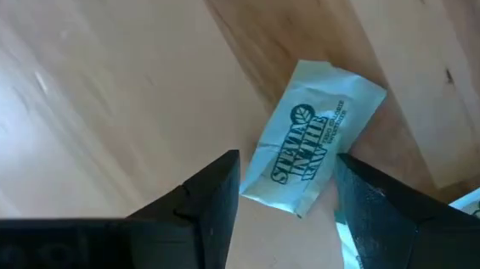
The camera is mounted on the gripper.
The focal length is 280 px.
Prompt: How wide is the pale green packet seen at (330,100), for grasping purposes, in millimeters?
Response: Probably around 29 mm.

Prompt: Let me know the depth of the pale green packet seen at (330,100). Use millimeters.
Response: 102 mm or so.

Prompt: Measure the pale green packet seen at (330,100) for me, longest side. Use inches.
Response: I'd guess 2.4 in.

